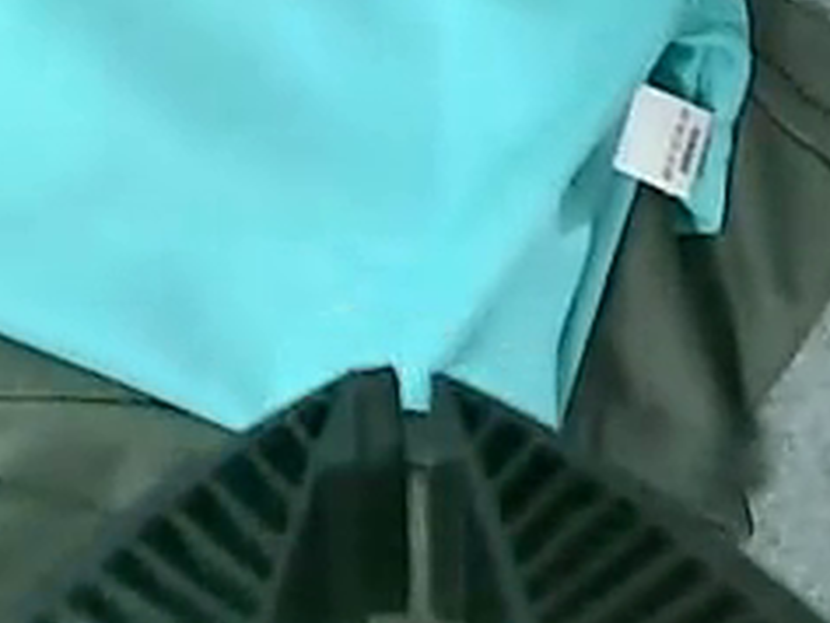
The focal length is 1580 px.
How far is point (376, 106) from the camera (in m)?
0.204
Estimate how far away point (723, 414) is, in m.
0.233
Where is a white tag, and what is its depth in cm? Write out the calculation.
Position in the image: (667, 134)
Opposite edges: (647, 182), (681, 98)
Size in the image = sqrt((681 - 647)^2 + (182 - 98)^2) = 91 px
Actual size: about 1.3 cm
Depth = focal length * actual size / size in the image = 1580 * 1.3 / 91 = 22.6 cm
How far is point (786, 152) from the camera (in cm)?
23.4
